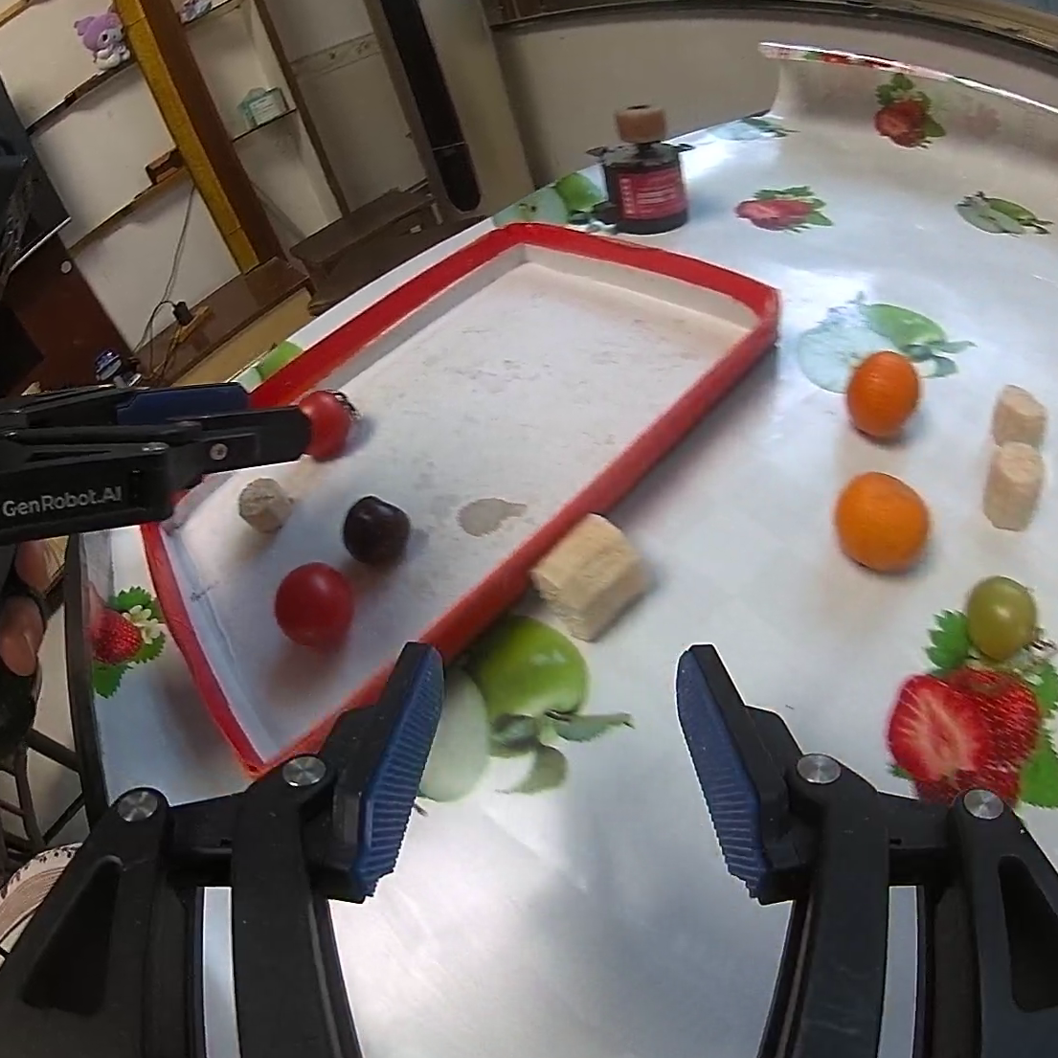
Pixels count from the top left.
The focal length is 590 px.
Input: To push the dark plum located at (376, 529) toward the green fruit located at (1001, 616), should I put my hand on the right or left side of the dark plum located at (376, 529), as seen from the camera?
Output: left
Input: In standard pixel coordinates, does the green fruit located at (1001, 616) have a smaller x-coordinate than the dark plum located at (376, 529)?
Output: no
